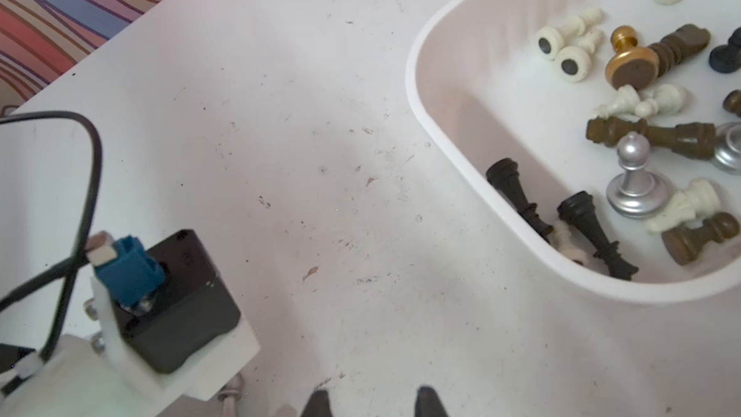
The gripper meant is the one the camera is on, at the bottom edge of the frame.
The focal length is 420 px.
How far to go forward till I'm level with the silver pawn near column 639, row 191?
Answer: 11.6 cm
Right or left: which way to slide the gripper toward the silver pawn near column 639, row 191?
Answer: Right
